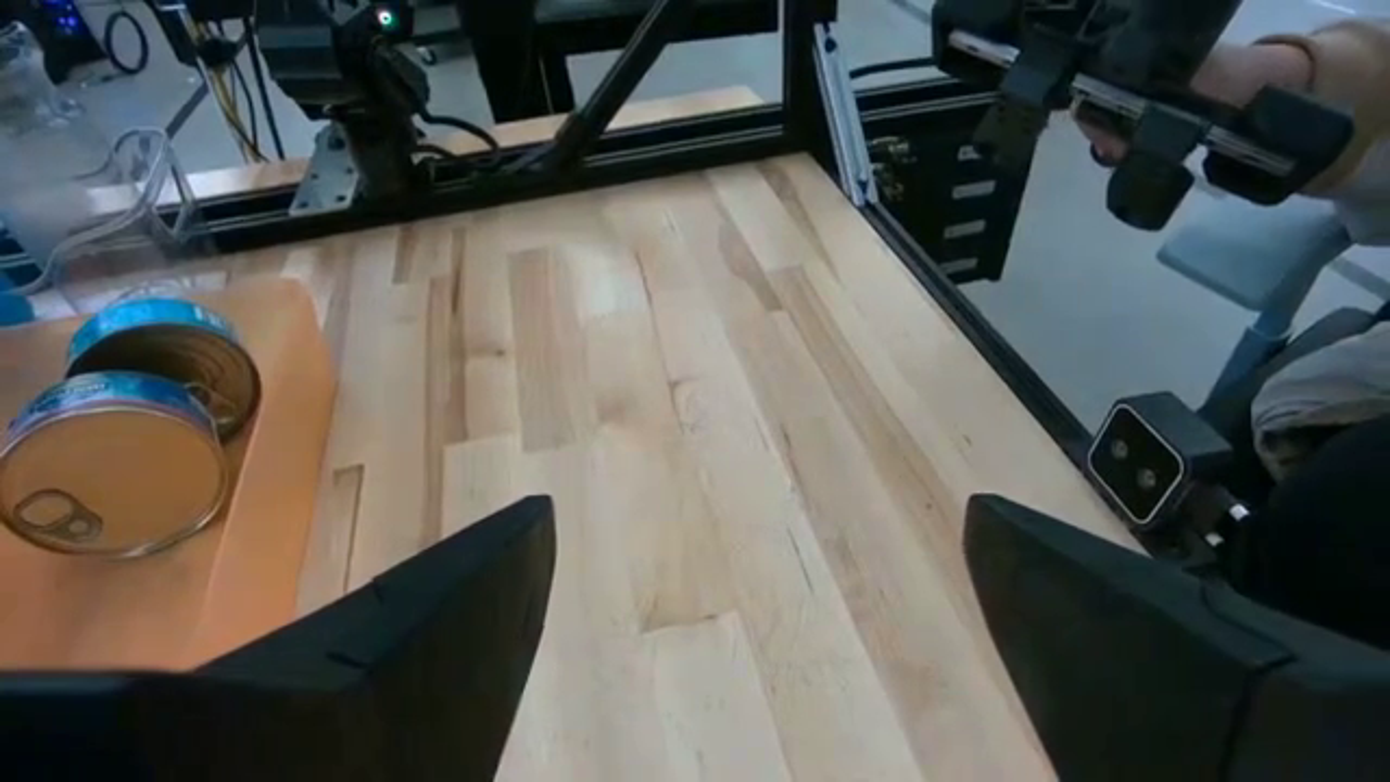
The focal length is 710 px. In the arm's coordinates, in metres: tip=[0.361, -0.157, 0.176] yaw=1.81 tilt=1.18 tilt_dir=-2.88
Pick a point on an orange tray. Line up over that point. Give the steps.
Orange tray: at (166, 609)
Spot straight below the gripper: below the image
Gap right in the image: about -0.273 m
Gap up in the image: about 0.107 m
Image right, in the arm's axes = (cos(yaw), sin(yaw)) = (cos(1.81), sin(1.81)) = (-0.237, 0.972)
Image up, in the arm's axes = (-sin(yaw), cos(yaw)) = (-0.972, -0.237)
Move = gap right * image right + gap up * image up = -0.273 * (-0.237, 0.972) + 0.107 * (-0.972, -0.237) = (-0.039, -0.291) m
Target = tip + move = (0.361, -0.157) + (-0.039, -0.291) = (0.322, -0.448) m
Distance to move = sqrt((-0.039)^2 + (-0.291)^2) = 0.294 m
Lined up already (within 0.02 m)? 0.294 >= 0.02, so no
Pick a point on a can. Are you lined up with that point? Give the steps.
Can: at (114, 468)
Spot straight below the gripper: below the image
Gap right in the image: about -0.293 m
Gap up in the image: about 0.149 m
Image right, in the arm's axes = (cos(yaw), sin(yaw)) = (cos(1.81), sin(1.81)) = (-0.237, 0.972)
Image up, in the arm's axes = (-sin(yaw), cos(yaw)) = (-0.972, -0.237)
Move = gap right * image right + gap up * image up = -0.293 * (-0.237, 0.972) + 0.149 * (-0.972, -0.237) = (-0.075, -0.320) m
Target = tip + move = (0.361, -0.157) + (-0.075, -0.320) = (0.286, -0.477) m
Distance to move = sqrt((-0.075)^2 + (-0.320)^2) = 0.329 m
Lined up (within 0.02 m)? 0.329 >= 0.02, so no
